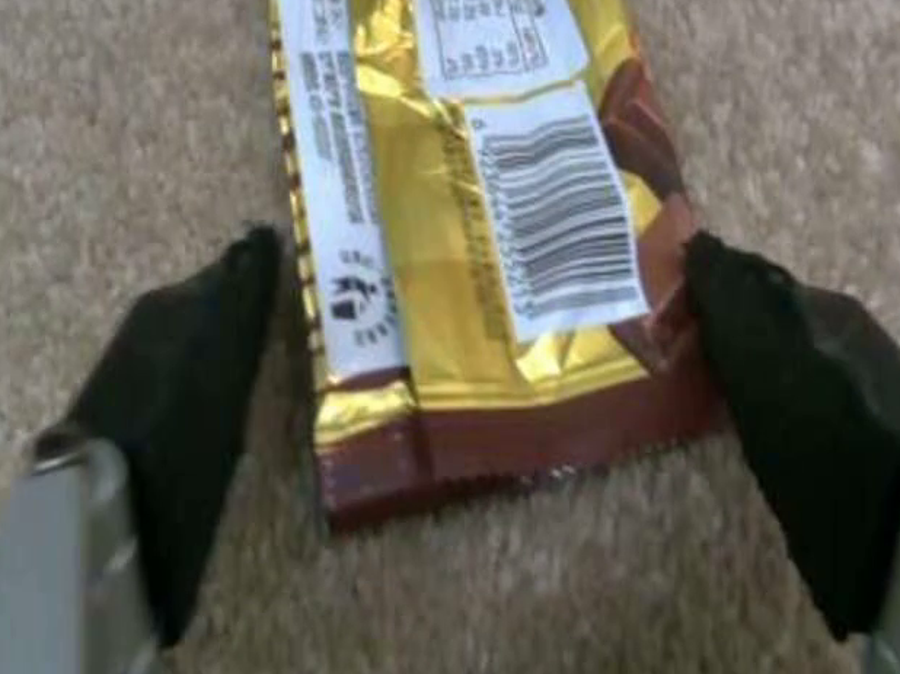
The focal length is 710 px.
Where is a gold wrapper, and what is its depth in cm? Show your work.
Pixel: (458, 117)
Opposite edges: (281, 144), (657, 102)
Apparent span = √((657 − 281)² + (144 − 102)²) = 378 px
Physical span ≈ 7.3 cm
Depth = focal length × physical span ÷ apparent span = 710 × 7.3 ÷ 378 = 13.7 cm
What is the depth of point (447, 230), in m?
0.124
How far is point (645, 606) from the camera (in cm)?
10.7
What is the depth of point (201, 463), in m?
0.092
